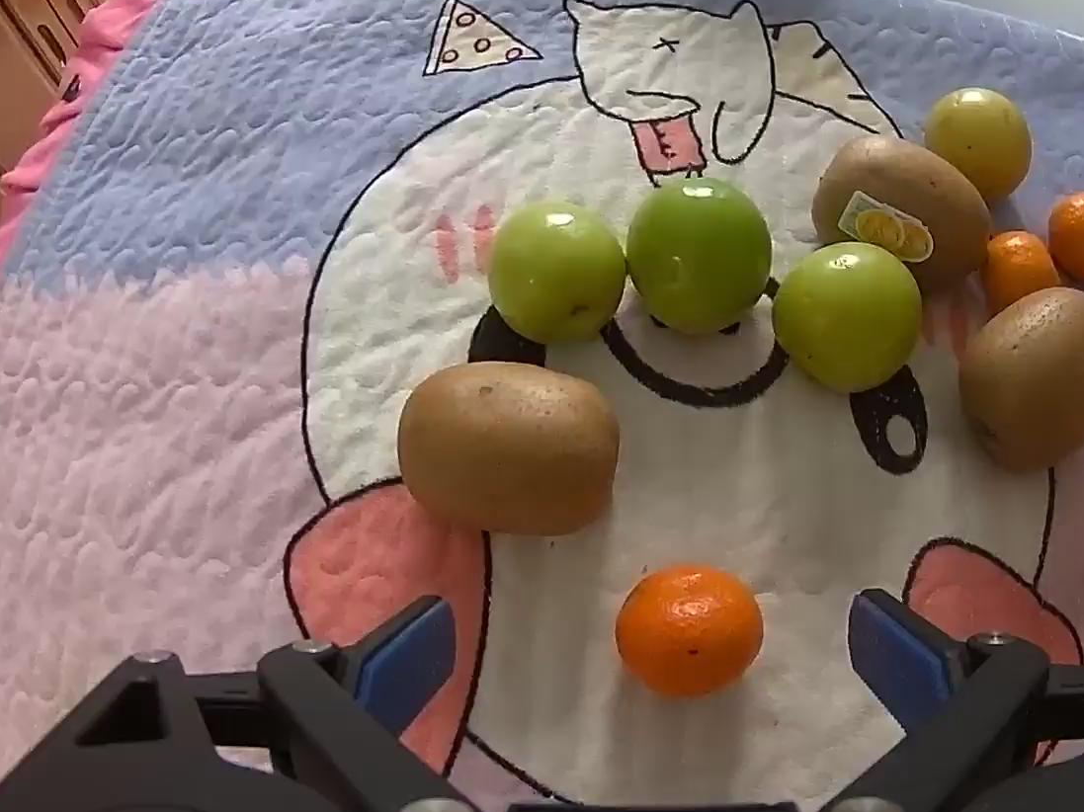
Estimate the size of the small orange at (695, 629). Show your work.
Actual span: about 4.2 cm
Edges: (616, 647), (761, 615)
Apparent span = sqrt((761 - 616)^2 + (647 - 615)^2) = 148 px
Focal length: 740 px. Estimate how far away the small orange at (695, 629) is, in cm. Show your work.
Depth = focal length * actual span / apparent span = 740 * 4.2 / 148 = 21.0 cm
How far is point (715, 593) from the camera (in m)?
0.201
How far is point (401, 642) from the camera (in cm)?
11.5
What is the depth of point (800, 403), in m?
0.250
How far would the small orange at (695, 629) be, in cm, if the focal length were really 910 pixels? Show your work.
Depth = focal length * actual span / apparent span = 910 * 4.2 / 148 = 25.8 cm
